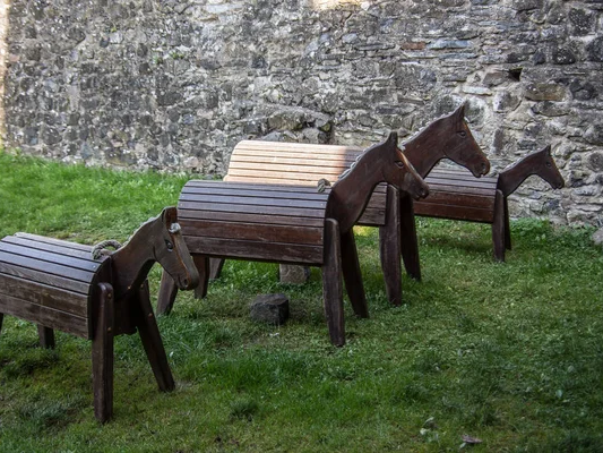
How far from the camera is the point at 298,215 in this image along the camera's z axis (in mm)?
5036

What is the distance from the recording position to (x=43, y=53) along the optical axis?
11241 millimetres

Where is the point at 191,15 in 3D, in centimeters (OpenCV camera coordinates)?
(-144, -277, 1001)

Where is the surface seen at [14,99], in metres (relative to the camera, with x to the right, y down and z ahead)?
(-4.39, -1.94, 11.61)

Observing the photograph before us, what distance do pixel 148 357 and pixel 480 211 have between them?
3.72 m

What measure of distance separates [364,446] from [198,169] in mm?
6883

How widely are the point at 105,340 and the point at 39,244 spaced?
80 centimetres

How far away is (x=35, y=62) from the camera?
11.3m

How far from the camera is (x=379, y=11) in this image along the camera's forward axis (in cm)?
876

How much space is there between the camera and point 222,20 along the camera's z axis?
32.3ft

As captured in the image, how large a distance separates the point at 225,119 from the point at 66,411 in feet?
20.4

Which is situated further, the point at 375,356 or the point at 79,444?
the point at 375,356

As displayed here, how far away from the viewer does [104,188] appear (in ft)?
31.8

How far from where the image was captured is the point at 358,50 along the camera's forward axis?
8950 millimetres

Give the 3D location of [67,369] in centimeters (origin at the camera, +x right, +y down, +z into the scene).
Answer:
(-148, 90, 481)

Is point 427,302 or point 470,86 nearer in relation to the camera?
point 427,302

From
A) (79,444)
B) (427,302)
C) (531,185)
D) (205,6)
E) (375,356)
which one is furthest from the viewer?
(205,6)

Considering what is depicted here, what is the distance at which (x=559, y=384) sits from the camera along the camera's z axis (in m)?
4.39

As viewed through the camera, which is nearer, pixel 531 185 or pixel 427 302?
pixel 427 302

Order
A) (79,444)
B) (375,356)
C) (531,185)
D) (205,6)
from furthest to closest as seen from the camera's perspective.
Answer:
(205,6)
(531,185)
(375,356)
(79,444)

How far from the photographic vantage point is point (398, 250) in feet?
19.8

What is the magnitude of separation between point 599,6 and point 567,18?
1.02ft

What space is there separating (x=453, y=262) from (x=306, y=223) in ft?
8.24
